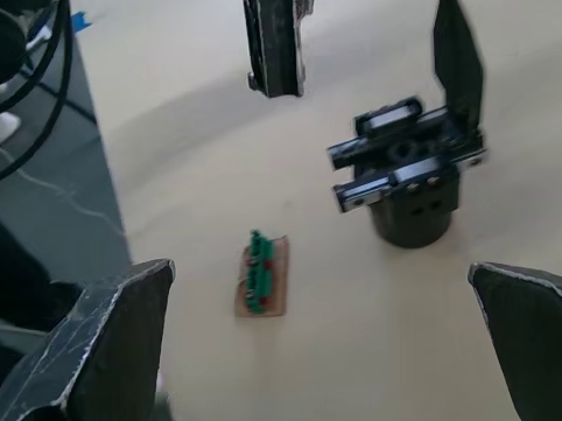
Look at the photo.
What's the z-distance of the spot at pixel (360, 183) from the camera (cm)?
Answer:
About 22.6cm
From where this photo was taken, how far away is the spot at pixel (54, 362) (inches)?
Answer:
About 2.5in
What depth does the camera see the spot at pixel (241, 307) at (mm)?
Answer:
About 276mm
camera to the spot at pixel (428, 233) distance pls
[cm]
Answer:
About 25.4cm
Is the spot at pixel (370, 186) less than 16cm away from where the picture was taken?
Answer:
No
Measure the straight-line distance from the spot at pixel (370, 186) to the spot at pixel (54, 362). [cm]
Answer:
About 18.0cm
